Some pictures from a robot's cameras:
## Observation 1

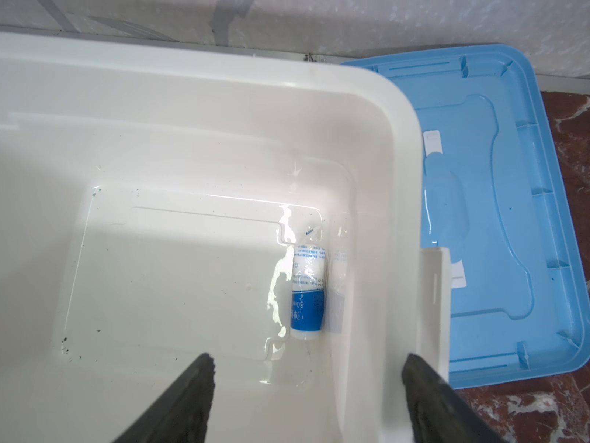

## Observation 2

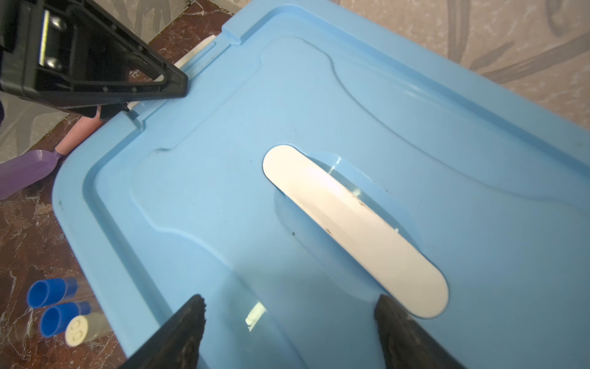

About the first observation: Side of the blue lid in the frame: right.
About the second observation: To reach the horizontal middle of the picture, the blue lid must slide left.
